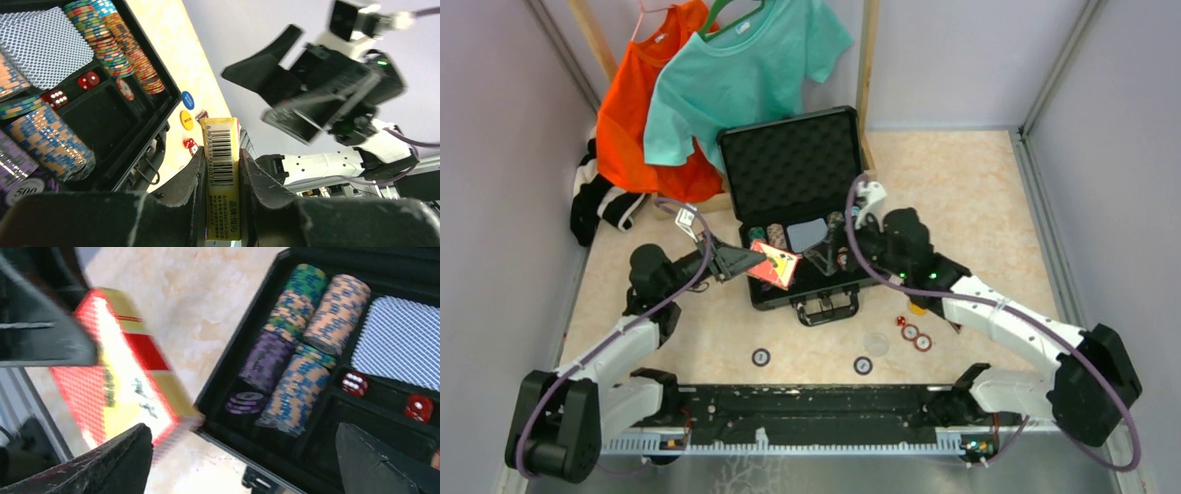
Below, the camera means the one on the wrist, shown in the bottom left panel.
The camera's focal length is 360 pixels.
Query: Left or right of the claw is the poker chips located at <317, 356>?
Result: right
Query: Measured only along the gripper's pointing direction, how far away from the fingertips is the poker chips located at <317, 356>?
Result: 145 mm
